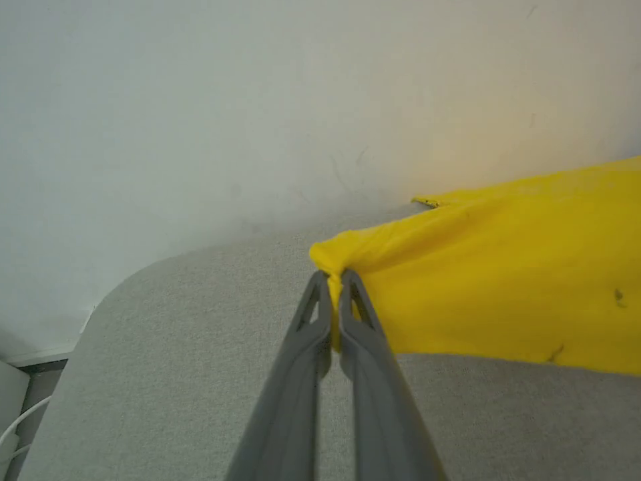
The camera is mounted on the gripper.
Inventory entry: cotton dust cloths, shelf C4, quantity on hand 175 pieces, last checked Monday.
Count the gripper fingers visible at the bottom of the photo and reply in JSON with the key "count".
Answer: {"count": 2}
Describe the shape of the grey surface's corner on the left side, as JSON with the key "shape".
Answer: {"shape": "rounded"}
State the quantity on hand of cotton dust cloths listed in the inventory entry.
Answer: There are 175 pieces on hand.
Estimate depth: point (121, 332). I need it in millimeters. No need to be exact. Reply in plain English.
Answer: Point (121, 332) sits about 338 millimeters away.
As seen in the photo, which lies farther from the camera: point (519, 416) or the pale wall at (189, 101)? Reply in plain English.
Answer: The pale wall at (189, 101) sits farther back.
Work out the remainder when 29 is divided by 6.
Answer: The remainder is 5.
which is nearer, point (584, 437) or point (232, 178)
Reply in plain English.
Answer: Should be point (584, 437).
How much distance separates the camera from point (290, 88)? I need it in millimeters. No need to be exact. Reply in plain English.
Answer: Point (290, 88) sits about 385 millimeters away.
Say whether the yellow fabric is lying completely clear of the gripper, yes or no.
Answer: No, the gripper is pinching it.
